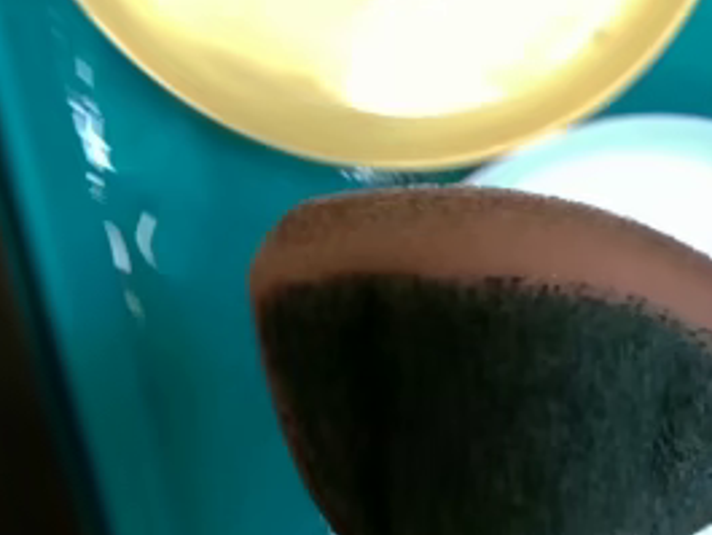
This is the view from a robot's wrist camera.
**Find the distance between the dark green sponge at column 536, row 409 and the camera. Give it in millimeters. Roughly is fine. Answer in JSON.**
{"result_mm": 71}

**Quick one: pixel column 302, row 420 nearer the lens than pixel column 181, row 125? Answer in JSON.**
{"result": true}

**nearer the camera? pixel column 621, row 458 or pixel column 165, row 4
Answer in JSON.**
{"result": "pixel column 621, row 458"}

